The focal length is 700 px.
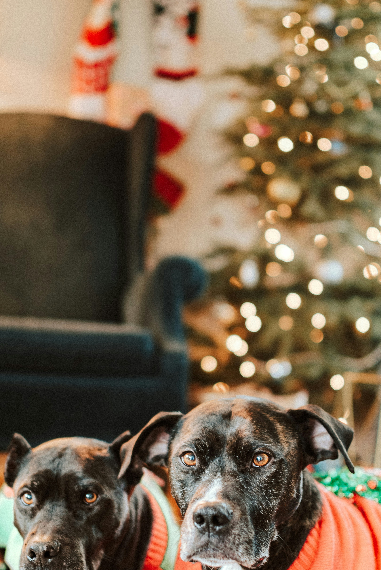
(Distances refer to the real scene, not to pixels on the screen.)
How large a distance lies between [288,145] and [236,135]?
16.0 inches

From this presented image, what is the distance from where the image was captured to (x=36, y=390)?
2604mm

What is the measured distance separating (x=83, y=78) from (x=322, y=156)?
5.25 feet

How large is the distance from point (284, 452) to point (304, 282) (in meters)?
3.10

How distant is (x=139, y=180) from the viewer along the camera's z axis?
12.3ft

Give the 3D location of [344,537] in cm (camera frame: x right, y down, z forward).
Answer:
(31, 50, 136)

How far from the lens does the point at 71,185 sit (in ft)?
12.5

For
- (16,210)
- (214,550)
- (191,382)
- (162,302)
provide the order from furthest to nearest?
(191,382)
(16,210)
(162,302)
(214,550)

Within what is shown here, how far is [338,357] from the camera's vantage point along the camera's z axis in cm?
403

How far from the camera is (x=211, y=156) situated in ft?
16.8

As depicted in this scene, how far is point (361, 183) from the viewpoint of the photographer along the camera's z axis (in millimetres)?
4329

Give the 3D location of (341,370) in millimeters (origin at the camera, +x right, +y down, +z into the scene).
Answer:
(858, 489, 3975)

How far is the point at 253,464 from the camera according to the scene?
48.5 inches

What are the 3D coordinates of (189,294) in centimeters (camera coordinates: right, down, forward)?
(0, 4, 301)

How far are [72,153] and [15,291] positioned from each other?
0.83 metres

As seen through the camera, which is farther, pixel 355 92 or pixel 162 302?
pixel 355 92

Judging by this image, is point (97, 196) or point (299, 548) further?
point (97, 196)

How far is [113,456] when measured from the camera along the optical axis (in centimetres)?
151

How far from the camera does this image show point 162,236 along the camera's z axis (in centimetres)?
499

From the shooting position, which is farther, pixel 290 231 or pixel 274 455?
pixel 290 231

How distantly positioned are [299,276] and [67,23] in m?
2.25

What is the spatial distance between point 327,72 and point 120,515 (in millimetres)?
3331

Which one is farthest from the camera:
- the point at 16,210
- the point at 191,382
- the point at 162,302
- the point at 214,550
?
the point at 191,382
